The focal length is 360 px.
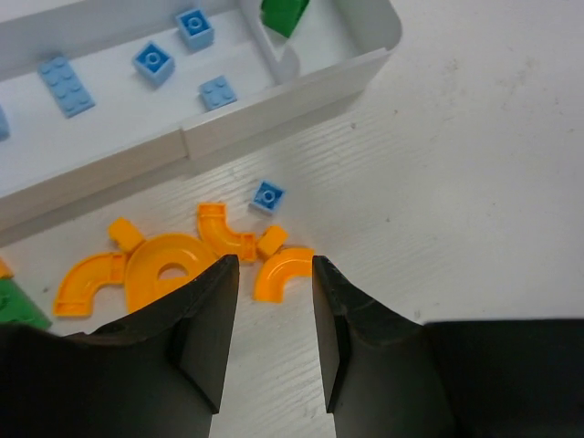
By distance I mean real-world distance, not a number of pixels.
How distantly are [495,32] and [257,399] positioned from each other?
0.990ft

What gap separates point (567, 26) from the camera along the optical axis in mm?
279

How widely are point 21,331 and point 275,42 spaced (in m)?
0.23

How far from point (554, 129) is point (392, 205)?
148 millimetres

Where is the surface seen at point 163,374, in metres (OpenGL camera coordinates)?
(-0.023, -0.026, -0.061)

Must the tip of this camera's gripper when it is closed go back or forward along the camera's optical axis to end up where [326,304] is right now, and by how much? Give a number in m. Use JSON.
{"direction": "back", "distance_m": 0.051}

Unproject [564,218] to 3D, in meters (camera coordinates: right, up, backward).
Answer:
(0.193, 0.004, -0.252)

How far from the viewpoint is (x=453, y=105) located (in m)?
0.25

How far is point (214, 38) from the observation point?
21.3cm

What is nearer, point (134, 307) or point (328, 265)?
point (328, 265)

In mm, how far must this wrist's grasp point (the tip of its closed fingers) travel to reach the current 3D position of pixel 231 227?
63

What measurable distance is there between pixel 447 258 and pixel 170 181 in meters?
0.18

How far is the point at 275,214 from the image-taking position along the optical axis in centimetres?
20.8

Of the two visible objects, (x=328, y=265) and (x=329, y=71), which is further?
(x=329, y=71)

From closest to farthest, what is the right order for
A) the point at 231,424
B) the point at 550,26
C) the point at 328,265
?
the point at 328,265 → the point at 231,424 → the point at 550,26

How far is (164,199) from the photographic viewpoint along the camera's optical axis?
7.81 inches

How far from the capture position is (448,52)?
9.93 inches

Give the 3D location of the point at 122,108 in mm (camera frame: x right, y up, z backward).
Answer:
(-95, 65, -197)

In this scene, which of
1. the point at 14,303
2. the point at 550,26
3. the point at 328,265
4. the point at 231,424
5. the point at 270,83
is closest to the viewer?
the point at 328,265

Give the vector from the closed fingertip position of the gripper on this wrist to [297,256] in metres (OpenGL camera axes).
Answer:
(0.008, -0.002, -0.052)

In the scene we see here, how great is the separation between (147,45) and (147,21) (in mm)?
18

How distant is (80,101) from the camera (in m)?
0.19

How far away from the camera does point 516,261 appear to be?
0.782ft

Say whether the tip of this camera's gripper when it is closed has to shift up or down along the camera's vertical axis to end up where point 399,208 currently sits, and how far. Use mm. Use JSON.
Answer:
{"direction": "up", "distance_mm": 26}

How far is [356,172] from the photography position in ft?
0.73

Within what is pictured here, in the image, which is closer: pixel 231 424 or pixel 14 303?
pixel 14 303

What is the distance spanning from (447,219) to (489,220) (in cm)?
3.2
